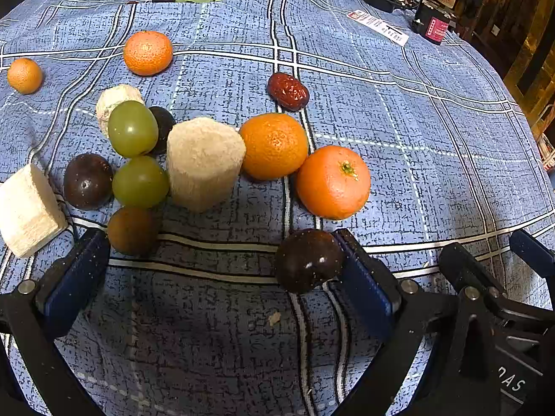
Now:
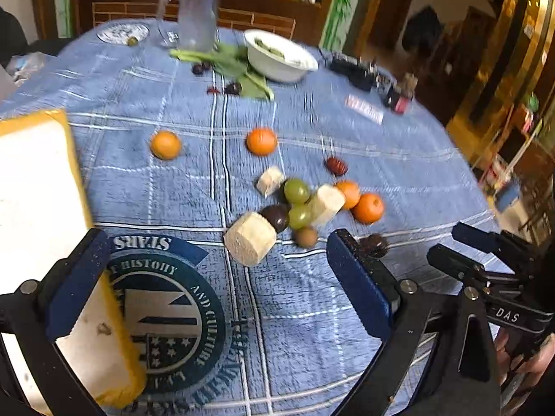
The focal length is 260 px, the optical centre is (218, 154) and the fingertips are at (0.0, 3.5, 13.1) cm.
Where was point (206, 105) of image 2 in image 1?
[107, 20]
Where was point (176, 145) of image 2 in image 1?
[31, 74]
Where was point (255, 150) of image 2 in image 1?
[132, 65]
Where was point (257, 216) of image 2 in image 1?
[26, 173]
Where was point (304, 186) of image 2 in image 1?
[146, 120]
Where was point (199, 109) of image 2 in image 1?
[97, 26]
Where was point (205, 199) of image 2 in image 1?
[30, 143]
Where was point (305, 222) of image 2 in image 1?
[145, 194]
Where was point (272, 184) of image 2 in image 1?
[104, 115]
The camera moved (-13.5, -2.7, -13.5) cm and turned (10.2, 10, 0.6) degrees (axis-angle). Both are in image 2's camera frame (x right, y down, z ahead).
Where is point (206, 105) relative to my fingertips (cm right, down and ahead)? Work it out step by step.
Match in image 1: (107, 20)
Lens distortion: too large to triangulate
Depth ≈ 35.0 cm
Right of the camera = (x - centre x) × depth / focal length = (206 - 218) × 35.0 / 260 = -1.6 cm
Down from the camera = (y - centre y) × depth / focal length = (105 - 154) × 35.0 / 260 = -6.6 cm
From the fingertips = (right, down, depth) - fingertips = (-1.6, -6.6, 35.0) - (0.0, 3.5, 13.1) = (-1.6, -10.1, 21.9) cm
Is that point where the fingertips would close? no
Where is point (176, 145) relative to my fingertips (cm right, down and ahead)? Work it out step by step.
Match in image 1: (31, 74)
Lens distortion: too large to triangulate
Depth ≈ 27.3 cm
Right of the camera = (x - centre x) × depth / focal length = (176 - 218) × 27.3 / 260 = -4.4 cm
Down from the camera = (y - centre y) × depth / focal length = (145 - 154) × 27.3 / 260 = -0.9 cm
From the fingertips = (right, down, depth) - fingertips = (-4.4, -0.9, 27.3) - (0.0, 3.5, 13.1) = (-4.4, -4.4, 14.2) cm
Is that point where the fingertips would close? no
